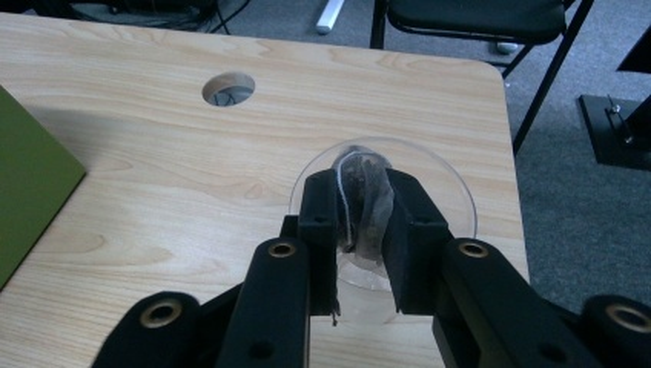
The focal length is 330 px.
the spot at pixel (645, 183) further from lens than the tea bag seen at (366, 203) Yes
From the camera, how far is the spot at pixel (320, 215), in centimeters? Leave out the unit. 8.0
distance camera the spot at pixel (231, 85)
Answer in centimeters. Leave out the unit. 33.3
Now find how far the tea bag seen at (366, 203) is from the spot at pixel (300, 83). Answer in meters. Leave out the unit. 0.238
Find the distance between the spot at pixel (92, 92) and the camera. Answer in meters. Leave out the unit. 0.318
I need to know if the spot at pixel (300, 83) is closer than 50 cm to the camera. Yes
